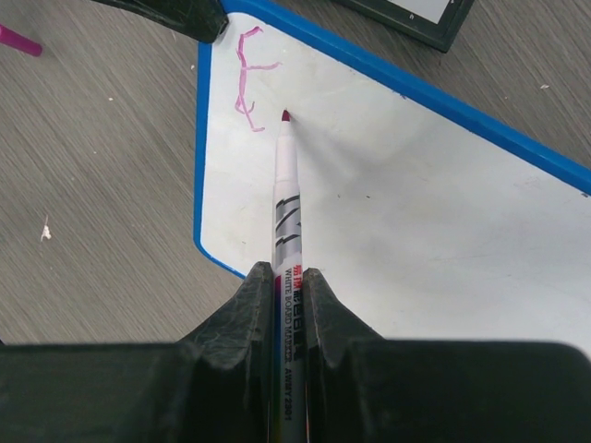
Is pixel [223, 30] more than 0.06 m from where the picture was taken? Reply YES or NO.
=> YES
How far away does pixel [519, 101] sit from the point where this was shot in metres? No need to be exact. Digits only.
=> 0.30
From where this photo was taken, how far away is pixel [437, 316] in metres? No need to be exact. Digits only.
=> 0.23
How much more depth does pixel [326, 275] have than pixel [203, 43] in metres? No need to be exact. Digits only.
=> 0.09
